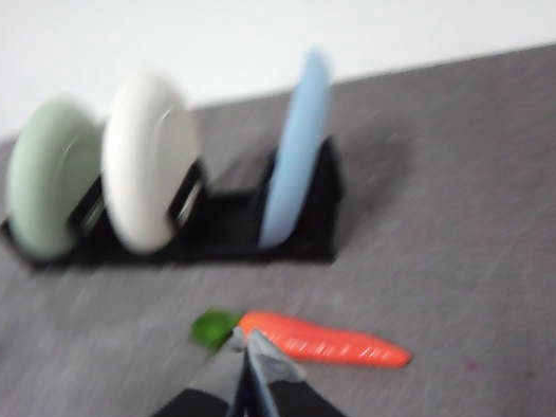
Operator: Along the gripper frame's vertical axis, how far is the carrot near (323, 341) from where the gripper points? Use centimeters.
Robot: 13.3 centimeters down
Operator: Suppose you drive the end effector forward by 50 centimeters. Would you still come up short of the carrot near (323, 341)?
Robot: no
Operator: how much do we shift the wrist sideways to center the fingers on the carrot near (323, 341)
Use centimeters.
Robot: 6.2 centimeters to the right
